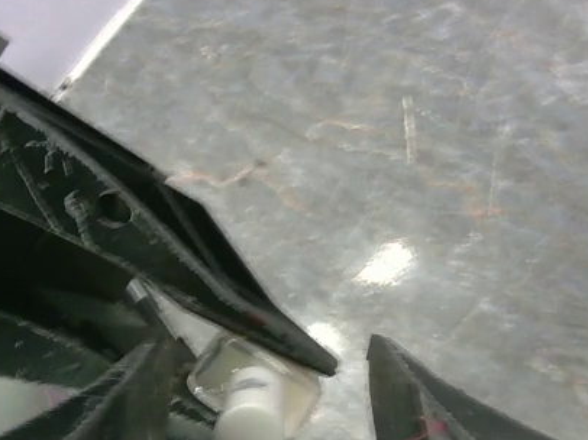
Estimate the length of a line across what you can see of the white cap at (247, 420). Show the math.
Physical size ~ 1.6 cm
Edges: (217, 420), (283, 420)
Size in pixels = 283 - 217 = 66 px
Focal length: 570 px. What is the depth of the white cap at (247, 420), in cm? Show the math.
Distance = focal length * physical size / size in pixels = 570 * 1.6 / 66 = 13.8 cm
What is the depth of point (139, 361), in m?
0.123
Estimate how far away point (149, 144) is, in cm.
66.2
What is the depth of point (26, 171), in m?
0.126
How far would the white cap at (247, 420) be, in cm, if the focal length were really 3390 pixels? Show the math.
Distance = focal length * physical size / size in pixels = 3390 * 1.6 / 66 = 82.2 cm
